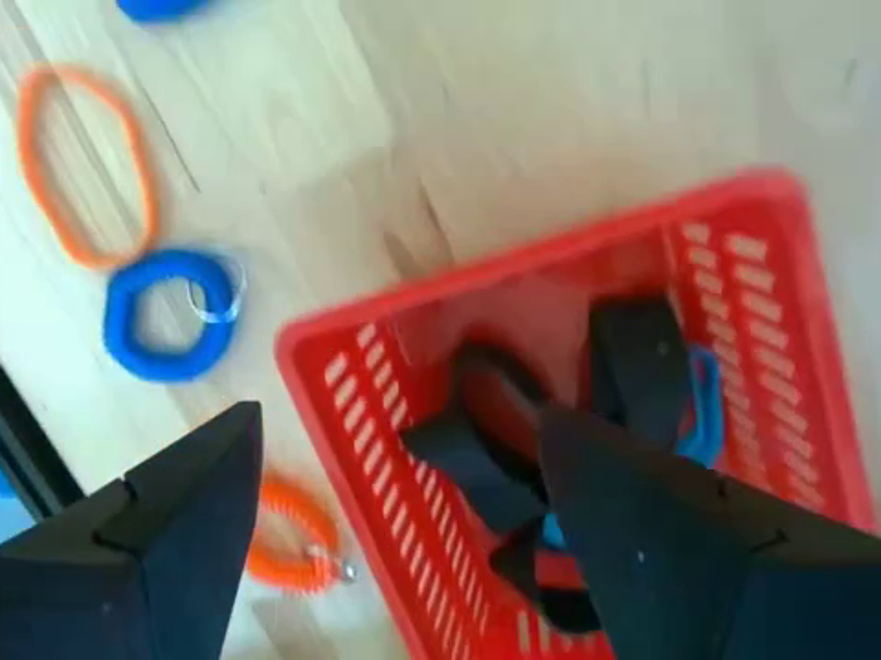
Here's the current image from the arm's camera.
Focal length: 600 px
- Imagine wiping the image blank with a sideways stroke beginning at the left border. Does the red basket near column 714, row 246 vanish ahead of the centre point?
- no
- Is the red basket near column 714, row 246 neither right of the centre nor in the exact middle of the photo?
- no
